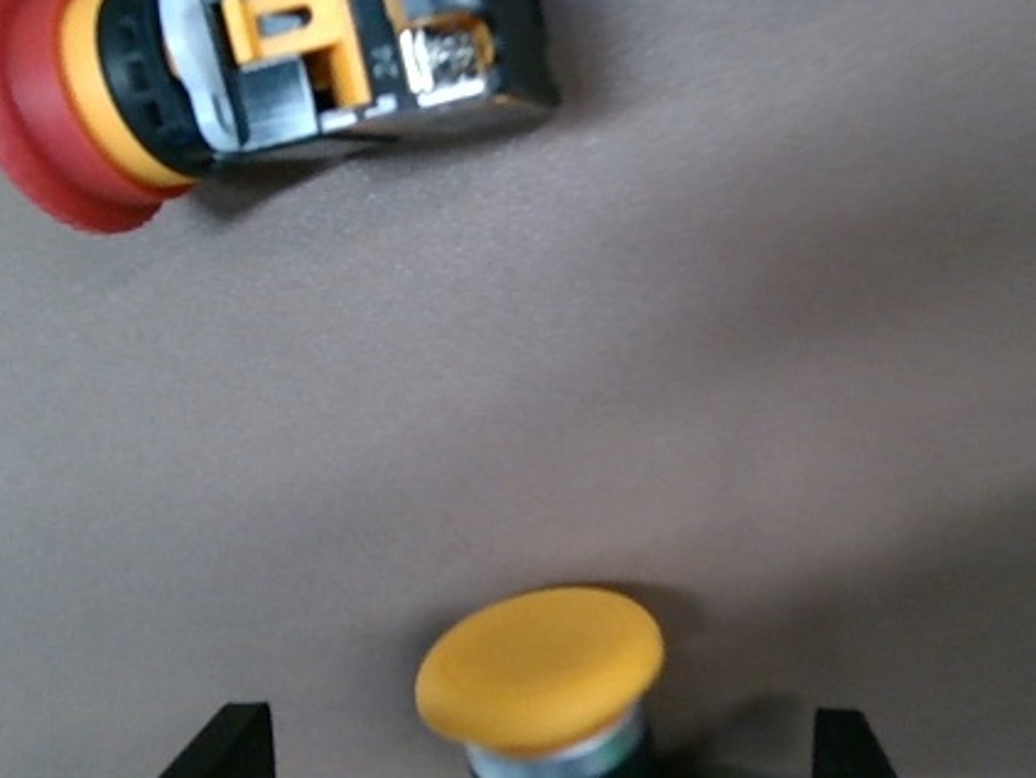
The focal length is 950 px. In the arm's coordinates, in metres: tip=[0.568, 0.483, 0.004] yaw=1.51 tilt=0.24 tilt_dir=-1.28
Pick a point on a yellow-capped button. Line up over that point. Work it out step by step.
Yellow-capped button: pixel (541, 678)
Going straight down, the gripper lands at: (555, 737)
Offset right in the picture ≈ 0.004 m
Offset up in the picture ≈ 0.021 m
Picture right, in the arm's axes = (cos(yaw), sin(yaw)) = (cos(1.51), sin(1.51)) = (0.061, 0.998)
Picture up, in the arm's axes = (-sin(yaw), cos(yaw)) = (-0.998, 0.061)
Move = offset right * picture right + offset up * picture up = 0.004 * (0.061, 0.998) + 0.021 * (-0.998, 0.061) = (-0.021, 0.005) m
New position = tip + move = (0.568, 0.483) + (-0.021, 0.005) = (0.547, 0.488) m
Distance to move = sqrt((-0.021)^2 + 0.005^2) = 0.022 m
Lined up already (within 0.02 m)? 0.022 >= 0.02, so no
